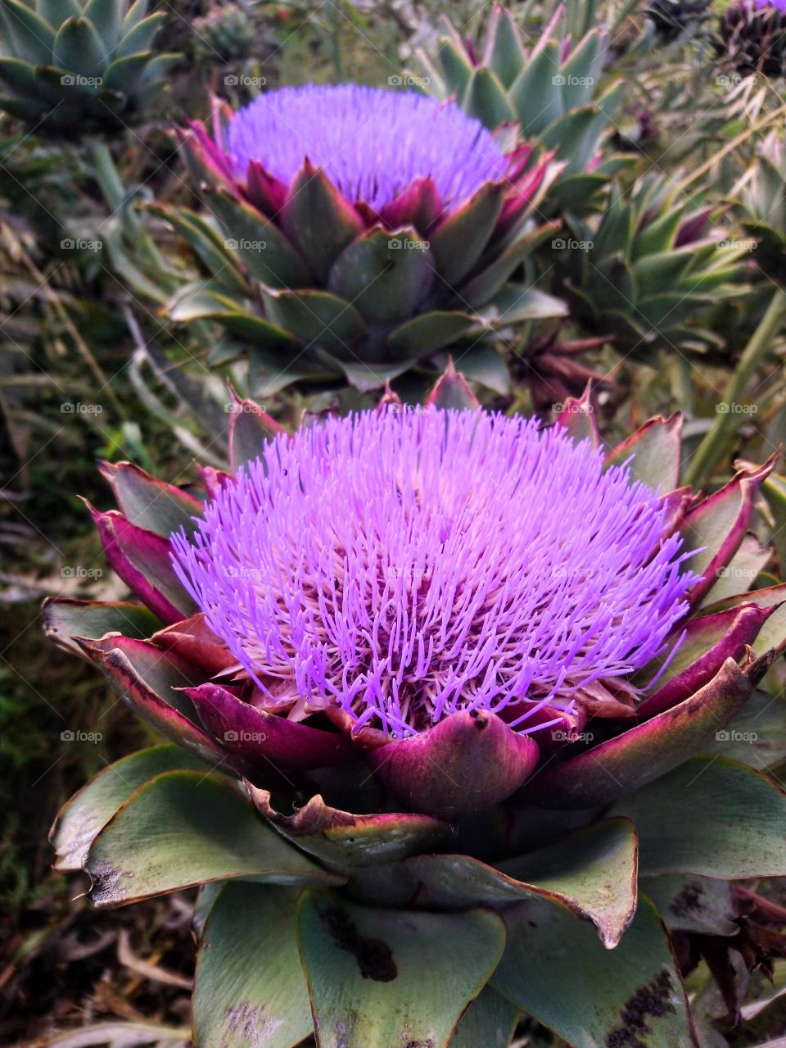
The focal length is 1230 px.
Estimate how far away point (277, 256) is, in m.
0.311
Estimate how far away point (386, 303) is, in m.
0.310
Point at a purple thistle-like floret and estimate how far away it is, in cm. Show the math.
Pixel: (433, 568)
Opposite edges: (178, 564), (693, 577)
Size in the image = √((693 − 178)² + (577 − 564)²) = 515 px
Actual size ≈ 10.0 cm
Distance from the camera = focal length × actual size / size in the image = 1230 × 10.0 / 515 = 23.9 cm
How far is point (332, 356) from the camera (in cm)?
31.8
